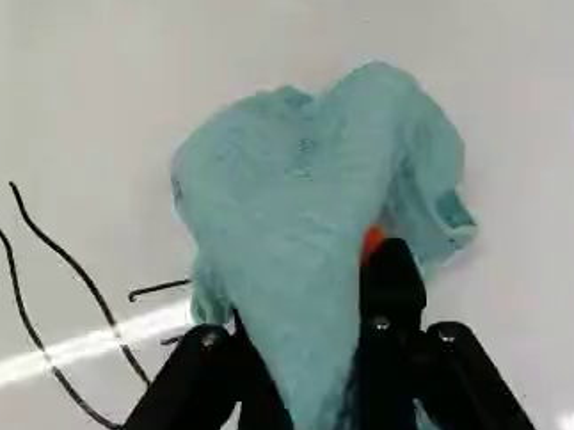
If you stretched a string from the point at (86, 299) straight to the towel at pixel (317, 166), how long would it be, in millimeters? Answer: Around 161 mm.
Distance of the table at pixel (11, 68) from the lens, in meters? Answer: Somewhere near 0.305 m.
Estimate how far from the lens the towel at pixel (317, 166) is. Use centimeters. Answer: Looks like 15.5 cm.
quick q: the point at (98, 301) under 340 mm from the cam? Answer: Yep
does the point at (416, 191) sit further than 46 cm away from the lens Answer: Nope
